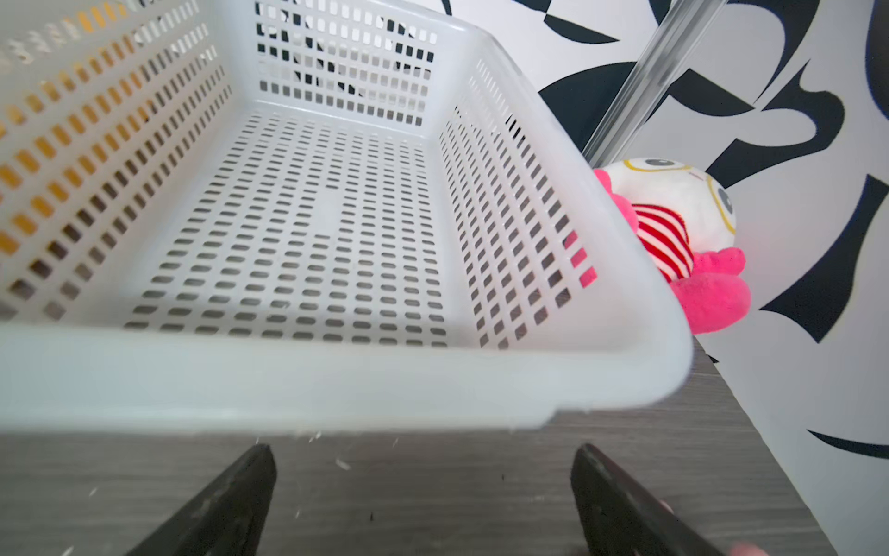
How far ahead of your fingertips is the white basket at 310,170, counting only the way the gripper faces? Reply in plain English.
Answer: The remaining forward travel before the fingers are even with the white basket at 310,170 is 8.5 inches.
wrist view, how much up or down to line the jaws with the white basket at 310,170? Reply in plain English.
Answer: To line the gripper up with the white basket at 310,170 in its own frame, it must move 1.8 inches up.
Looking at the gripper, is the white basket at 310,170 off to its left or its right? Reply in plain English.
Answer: Horizontally, the white basket at 310,170 is offset from the gripper to the left.
